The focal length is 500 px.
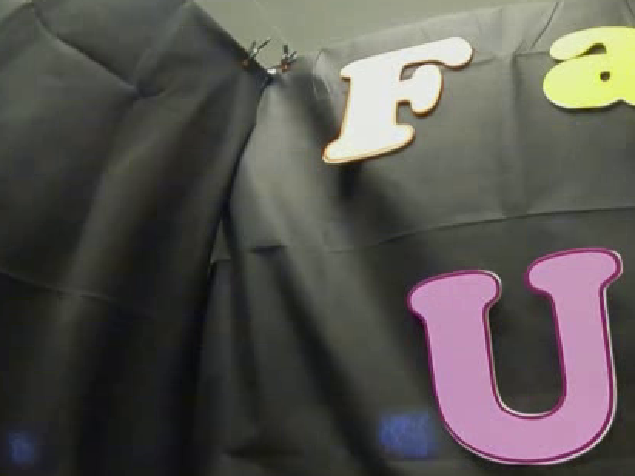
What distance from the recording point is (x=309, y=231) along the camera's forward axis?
2.846 ft

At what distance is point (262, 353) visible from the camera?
2.687ft

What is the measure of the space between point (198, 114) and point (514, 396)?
85.4cm

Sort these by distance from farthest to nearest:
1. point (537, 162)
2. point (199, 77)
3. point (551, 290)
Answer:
point (199, 77) → point (537, 162) → point (551, 290)

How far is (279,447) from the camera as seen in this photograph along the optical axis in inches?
28.95

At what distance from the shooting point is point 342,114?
0.980m

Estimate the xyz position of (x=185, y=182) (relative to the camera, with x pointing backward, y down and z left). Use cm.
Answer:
(-93.3, -13.0, 26.0)

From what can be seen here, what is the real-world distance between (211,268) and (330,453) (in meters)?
0.457

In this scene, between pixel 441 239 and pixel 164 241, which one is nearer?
pixel 441 239

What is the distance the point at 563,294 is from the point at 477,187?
24.3 centimetres

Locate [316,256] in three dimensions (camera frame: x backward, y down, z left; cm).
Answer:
(-83.1, 3.4, 0.1)

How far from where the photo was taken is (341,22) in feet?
4.252

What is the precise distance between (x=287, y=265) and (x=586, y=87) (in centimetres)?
59.8

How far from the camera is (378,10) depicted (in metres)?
1.246

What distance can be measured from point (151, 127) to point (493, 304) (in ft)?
2.326

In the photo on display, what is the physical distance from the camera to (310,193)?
0.915 metres

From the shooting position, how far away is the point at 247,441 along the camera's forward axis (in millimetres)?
759

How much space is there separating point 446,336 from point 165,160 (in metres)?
0.624

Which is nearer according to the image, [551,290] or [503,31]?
[551,290]

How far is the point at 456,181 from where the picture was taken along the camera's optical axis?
75.1 centimetres

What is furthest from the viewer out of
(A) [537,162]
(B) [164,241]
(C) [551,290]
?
(B) [164,241]

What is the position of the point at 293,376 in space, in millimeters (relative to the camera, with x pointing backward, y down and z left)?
(-774, 245, 45)

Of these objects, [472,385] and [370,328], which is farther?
[370,328]
